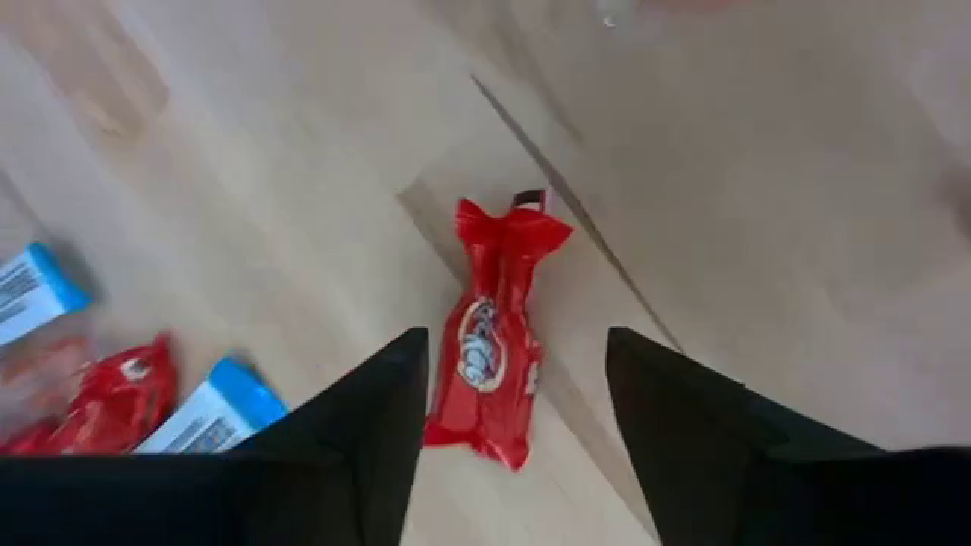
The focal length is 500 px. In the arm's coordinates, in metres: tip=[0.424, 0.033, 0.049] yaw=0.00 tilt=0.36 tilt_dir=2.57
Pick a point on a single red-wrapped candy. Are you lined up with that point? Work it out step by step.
Single red-wrapped candy: at (492, 357)
Where the gripper would land: (563, 306)
Offset right in the image ≈ -0.019 m
Offset up in the image ≈ -0.014 m
Image right, in the arm's axes = (cos(yaw), sin(yaw)) = (cos(0.00), sin(0.00)) = (1.000, 0.000)
Image up, in the arm's axes = (-sin(yaw), cos(yaw)) = (0.000, 1.000)
Move = offset right × image right + offset up × image up = -0.019 × (1.000, 0.000) + (-0.014) × (0.000, 1.000) = (-0.019, -0.014) m
Goal = tip + move = (0.424, 0.033) + (-0.019, -0.014) = (0.405, 0.019) m
Length of the move = √((-0.019)² + (-0.014)²) = 0.024 m
Lined up (within 0.02 m)? 0.024 ≥ 0.02, so no
